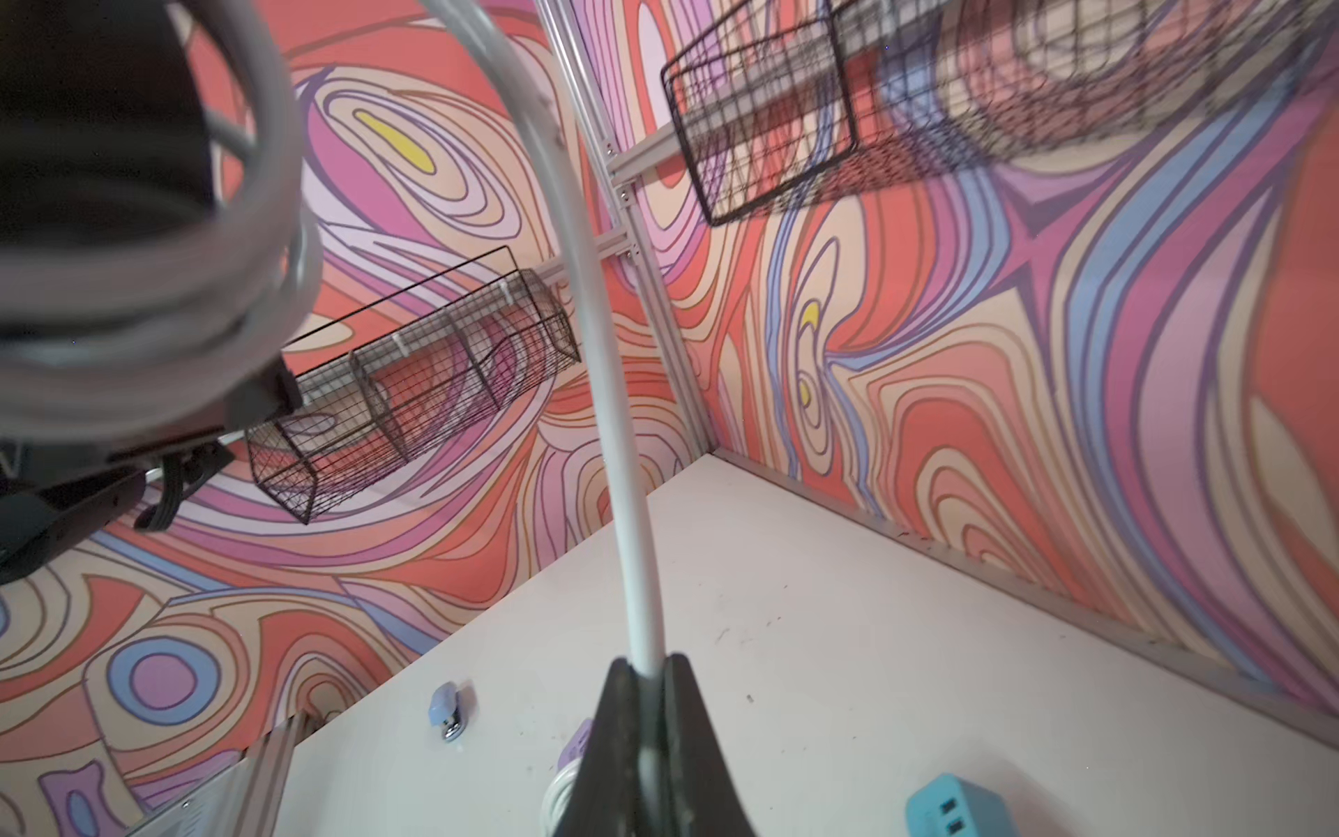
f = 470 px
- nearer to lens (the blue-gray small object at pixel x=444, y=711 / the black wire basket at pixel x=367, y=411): blue-gray small object
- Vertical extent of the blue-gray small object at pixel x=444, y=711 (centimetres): 3.6
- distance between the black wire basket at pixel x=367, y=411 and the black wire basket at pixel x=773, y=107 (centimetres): 58.8
